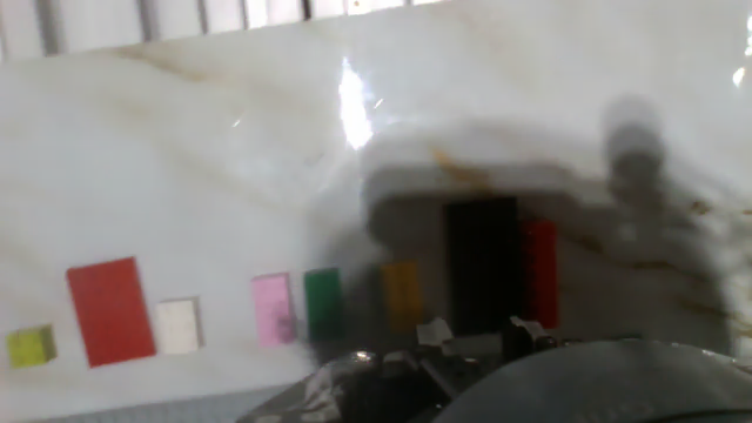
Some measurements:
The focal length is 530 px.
which is narrower irl: the pink block seen at (275,317) or the small red Lego block seen at (106,286)? the pink block
For the yellow-green square seen at (29,342), the stationary target, which direction must the pink block seen at (275,317) be moved horizontally in the image? left
In the photo, does the pink block seen at (275,317) lie right or left of the small red Lego block seen at (106,286)? right
